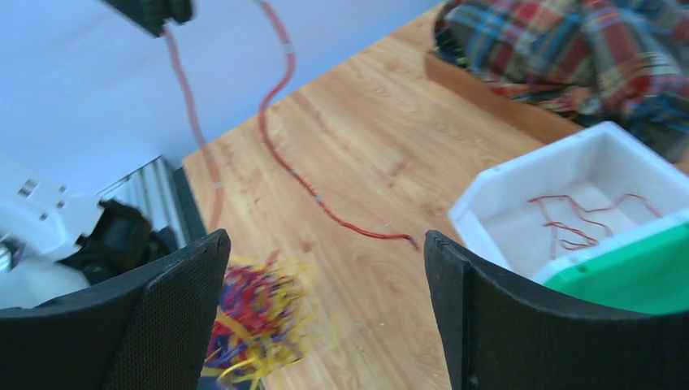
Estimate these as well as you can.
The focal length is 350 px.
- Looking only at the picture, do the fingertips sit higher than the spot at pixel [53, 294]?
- yes
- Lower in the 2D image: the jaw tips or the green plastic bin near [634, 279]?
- the green plastic bin near [634, 279]
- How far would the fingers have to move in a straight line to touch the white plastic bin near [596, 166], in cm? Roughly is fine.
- ~37 cm
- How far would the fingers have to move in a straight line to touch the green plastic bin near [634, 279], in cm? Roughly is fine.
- ~32 cm
